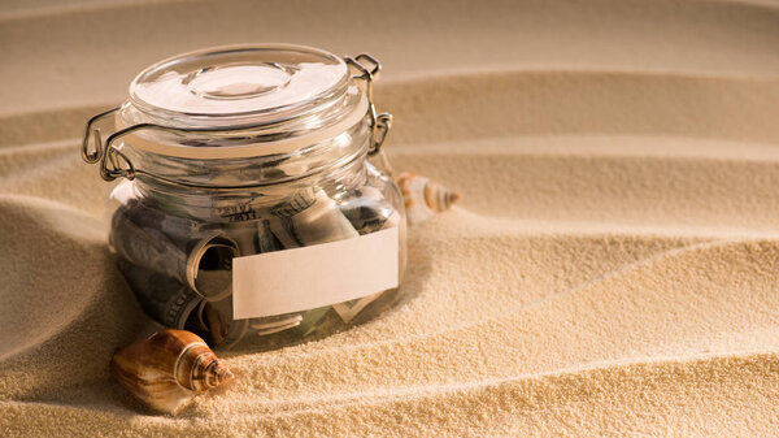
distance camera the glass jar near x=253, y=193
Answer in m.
Its depth is about 0.46 m.
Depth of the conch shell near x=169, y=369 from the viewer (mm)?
430 mm or so.
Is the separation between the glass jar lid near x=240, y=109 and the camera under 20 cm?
No.
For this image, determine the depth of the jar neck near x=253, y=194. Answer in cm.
About 46 cm.
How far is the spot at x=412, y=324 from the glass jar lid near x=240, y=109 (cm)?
~10 cm
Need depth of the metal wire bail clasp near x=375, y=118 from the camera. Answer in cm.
Approximately 50 cm.
